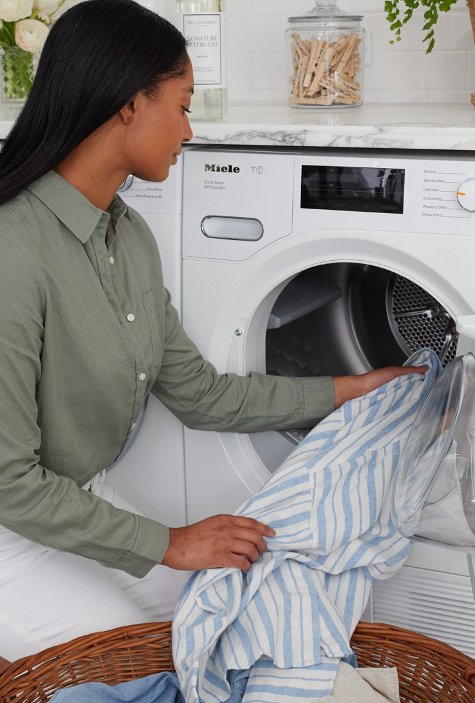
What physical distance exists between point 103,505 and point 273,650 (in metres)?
0.30

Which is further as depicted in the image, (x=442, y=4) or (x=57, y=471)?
(x=442, y=4)

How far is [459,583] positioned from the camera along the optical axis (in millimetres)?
1792

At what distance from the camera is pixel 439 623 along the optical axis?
1823mm

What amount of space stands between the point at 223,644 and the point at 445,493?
1.21ft

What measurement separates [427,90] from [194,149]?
0.75 meters

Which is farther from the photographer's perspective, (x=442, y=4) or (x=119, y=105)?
(x=442, y=4)

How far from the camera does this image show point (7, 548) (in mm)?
1596

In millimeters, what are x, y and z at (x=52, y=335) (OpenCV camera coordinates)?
(-248, -21, 1470)

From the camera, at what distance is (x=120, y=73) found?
1.38 meters

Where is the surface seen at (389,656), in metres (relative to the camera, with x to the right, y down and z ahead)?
(0.22, 0.44, 1.61)

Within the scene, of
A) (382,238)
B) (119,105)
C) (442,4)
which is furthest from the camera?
(442,4)

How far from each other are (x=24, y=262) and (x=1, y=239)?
1.7 inches

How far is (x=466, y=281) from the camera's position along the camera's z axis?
1.63 metres

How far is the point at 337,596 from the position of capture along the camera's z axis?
5.21 ft

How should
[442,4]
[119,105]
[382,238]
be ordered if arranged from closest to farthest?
[119,105] → [382,238] → [442,4]

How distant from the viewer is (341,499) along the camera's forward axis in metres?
1.57

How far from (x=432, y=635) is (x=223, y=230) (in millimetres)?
749

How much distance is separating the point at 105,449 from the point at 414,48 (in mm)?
1205

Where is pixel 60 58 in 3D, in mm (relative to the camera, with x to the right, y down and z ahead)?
(-224, -370, 1372)

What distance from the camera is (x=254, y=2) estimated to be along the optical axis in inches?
99.0

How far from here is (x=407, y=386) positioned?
168cm

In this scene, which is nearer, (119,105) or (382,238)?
(119,105)
